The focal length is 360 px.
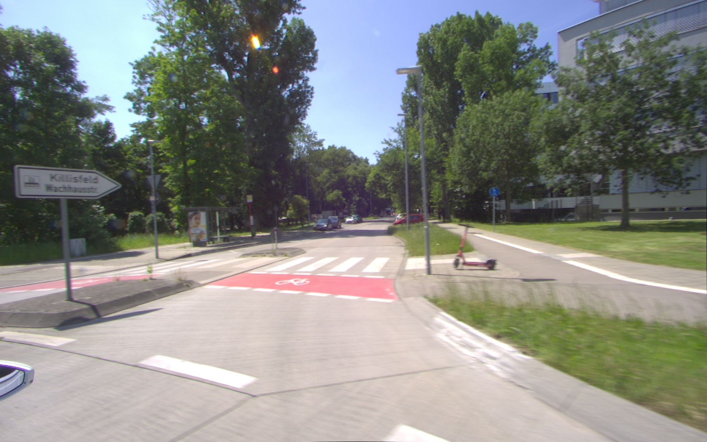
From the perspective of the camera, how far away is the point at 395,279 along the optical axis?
934 cm

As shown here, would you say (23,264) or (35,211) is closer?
(23,264)

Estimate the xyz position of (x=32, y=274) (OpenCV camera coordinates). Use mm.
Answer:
(-11123, 1537, 12493)

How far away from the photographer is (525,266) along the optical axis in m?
9.89

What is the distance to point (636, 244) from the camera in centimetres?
1286

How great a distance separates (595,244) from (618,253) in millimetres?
2704

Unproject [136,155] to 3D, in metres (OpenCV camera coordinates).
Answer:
(-26.77, -8.56, 44.56)

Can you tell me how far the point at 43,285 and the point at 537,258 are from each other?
14179mm

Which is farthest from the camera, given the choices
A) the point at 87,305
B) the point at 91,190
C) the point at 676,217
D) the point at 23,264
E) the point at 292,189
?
the point at 292,189

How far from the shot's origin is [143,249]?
21276 mm

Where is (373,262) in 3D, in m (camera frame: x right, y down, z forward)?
(0.67, 1.18, 12.74)

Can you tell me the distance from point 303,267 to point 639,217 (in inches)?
1160

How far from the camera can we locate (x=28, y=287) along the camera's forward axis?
31.6ft

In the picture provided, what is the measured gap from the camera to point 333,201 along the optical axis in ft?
249

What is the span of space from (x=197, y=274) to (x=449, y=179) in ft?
130

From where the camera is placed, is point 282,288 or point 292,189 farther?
point 292,189

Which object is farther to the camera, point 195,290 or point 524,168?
point 524,168

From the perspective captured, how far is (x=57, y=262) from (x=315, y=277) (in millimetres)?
13275

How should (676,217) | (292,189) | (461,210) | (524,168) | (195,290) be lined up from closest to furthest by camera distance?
(195,290), (676,217), (524,168), (461,210), (292,189)

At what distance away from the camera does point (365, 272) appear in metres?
10.5

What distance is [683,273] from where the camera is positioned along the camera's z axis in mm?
7764

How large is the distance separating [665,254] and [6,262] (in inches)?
952

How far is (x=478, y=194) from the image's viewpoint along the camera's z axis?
149 ft
